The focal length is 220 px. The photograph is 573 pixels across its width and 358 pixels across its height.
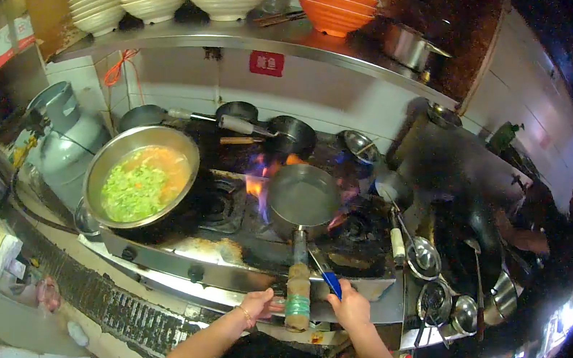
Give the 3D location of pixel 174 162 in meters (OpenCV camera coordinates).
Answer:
(-0.327, -0.049, 0.595)

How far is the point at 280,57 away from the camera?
32.38 inches

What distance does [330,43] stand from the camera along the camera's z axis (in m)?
0.431

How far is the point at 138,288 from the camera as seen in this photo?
1079 mm

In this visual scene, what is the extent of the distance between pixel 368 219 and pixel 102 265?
190.4cm

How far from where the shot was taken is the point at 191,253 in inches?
20.04

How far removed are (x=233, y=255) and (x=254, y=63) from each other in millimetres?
740

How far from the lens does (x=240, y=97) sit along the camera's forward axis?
0.956 m

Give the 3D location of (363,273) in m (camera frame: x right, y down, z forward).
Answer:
(0.217, 0.256, 0.546)

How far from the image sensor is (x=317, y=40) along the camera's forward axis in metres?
0.428

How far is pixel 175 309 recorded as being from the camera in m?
1.057

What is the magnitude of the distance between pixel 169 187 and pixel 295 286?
40.0cm

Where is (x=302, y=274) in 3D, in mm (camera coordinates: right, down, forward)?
(35, 184, 404)

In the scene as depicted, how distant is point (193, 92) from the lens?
92.7 centimetres

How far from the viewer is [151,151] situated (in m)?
0.610
